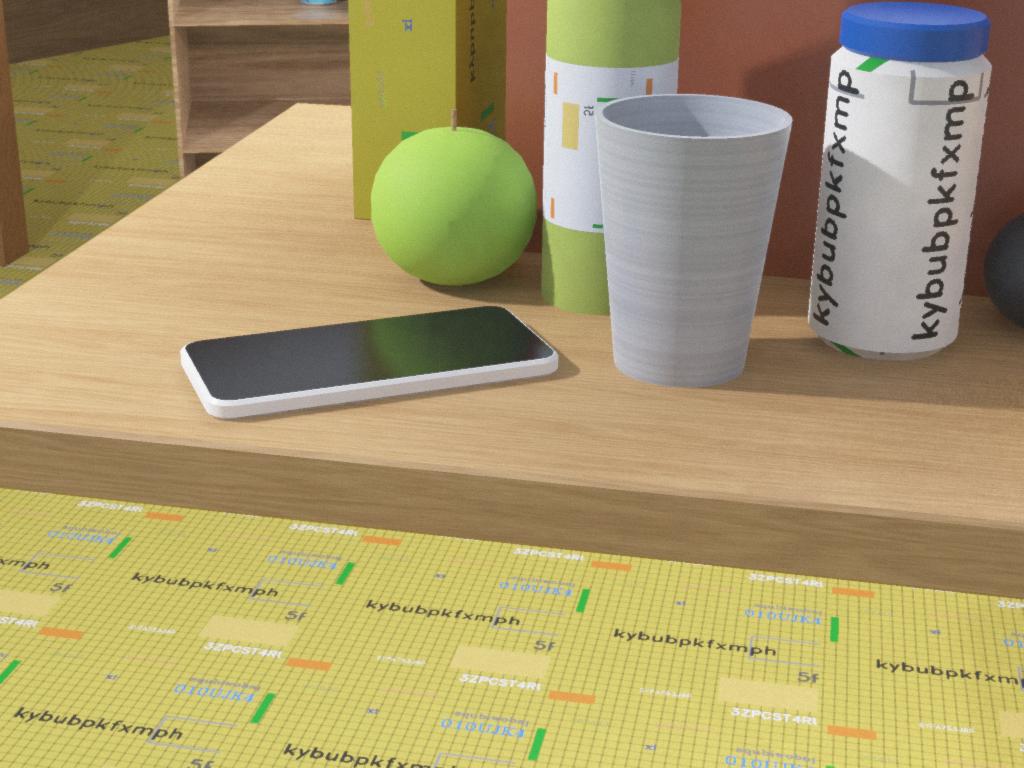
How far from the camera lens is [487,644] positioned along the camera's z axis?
171.1cm

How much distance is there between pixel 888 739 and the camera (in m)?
1.560

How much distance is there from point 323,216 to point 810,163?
27.3 centimetres

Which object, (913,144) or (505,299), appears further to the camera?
(505,299)

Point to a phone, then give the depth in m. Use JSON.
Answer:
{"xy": [363, 361], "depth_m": 0.657}

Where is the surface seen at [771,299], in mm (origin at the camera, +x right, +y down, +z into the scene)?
(124, -41, 759)

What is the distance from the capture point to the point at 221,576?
1.840 m

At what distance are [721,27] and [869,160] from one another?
13.5 cm

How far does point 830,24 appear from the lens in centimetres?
73.9

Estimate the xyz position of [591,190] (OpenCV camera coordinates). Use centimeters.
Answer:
(3.6, -8.7, 71.3)

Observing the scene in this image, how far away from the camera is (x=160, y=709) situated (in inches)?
62.64

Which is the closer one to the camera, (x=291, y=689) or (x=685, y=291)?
(x=685, y=291)

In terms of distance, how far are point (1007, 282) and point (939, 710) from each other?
100.4 cm

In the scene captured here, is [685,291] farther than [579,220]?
No

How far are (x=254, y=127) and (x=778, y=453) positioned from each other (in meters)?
1.864

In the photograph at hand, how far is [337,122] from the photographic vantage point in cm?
108.3

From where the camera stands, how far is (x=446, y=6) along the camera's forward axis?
2.676 feet

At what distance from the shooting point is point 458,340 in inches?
26.78
